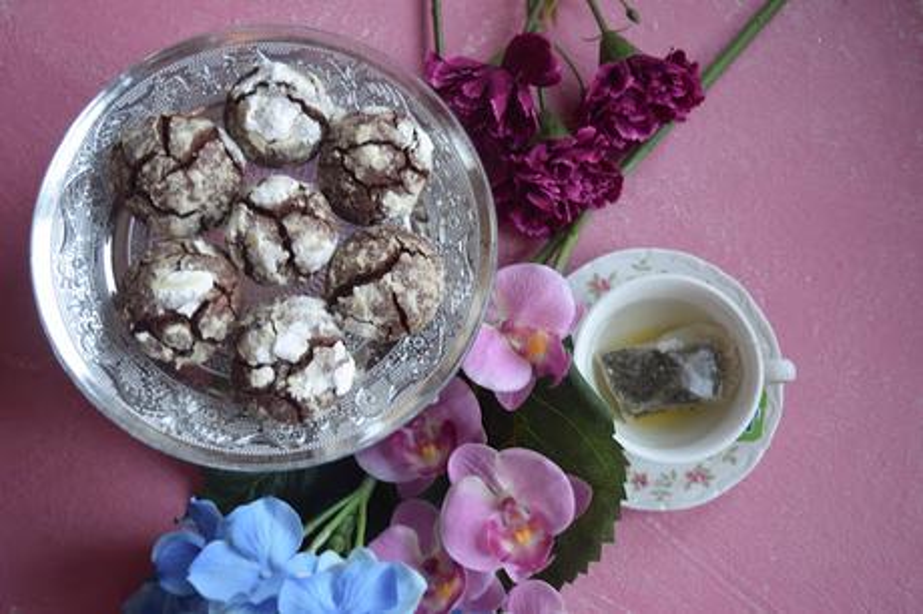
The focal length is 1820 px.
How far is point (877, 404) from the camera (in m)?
1.059
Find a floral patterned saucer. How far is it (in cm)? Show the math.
Location: (759, 430)
Edges: (655, 249), (715, 496)
Size in pixels = sqrt((715 - 655)**2 + (496 - 249)**2) = 254 px
Actual size ~ 14.2 cm
Distance = focal length * actual size / size in pixels = 1820 * 14.2 / 254 = 101.7 cm
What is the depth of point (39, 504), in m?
0.979
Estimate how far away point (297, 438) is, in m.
0.927
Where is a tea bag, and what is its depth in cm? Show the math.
Location: (673, 370)
Edges: (606, 384), (737, 358)
Size in pixels = sqrt((737 - 606)**2 + (384 - 358)**2) = 134 px
Actual size ~ 7.4 cm
Distance = focal length * actual size / size in pixels = 1820 * 7.4 / 134 = 100.5 cm
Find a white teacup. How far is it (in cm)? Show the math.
Location: (663, 316)
Edges: (617, 287), (735, 438)
Size in pixels = sqrt((735 - 617)**2 + (438 - 287)**2) = 192 px
Actual size ~ 10.5 cm
Distance = focal length * actual size / size in pixels = 1820 * 10.5 / 192 = 99.5 cm
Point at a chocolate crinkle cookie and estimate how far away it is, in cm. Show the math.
Location: (177, 173)
Edges: (113, 155), (237, 189)
Size in pixels = sqrt((237 - 113)**2 + (189 - 155)**2) = 129 px
Actual size ~ 6.4 cm
Distance = focal length * actual size / size in pixels = 1820 * 6.4 / 129 = 90.3 cm
